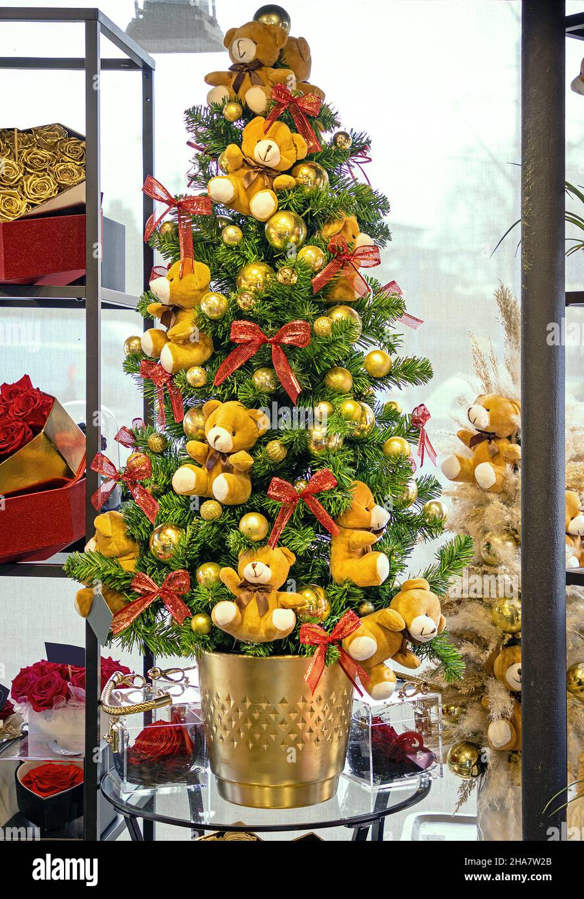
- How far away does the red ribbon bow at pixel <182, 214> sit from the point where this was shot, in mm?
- About 1774 mm
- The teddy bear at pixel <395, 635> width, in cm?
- About 10.0 cm
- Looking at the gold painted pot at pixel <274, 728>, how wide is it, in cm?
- About 23.0 cm
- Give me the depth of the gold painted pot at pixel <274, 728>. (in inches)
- About 65.9 in
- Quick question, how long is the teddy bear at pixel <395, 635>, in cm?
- About 16.9 cm
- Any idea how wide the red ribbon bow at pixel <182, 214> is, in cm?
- About 11.1 cm
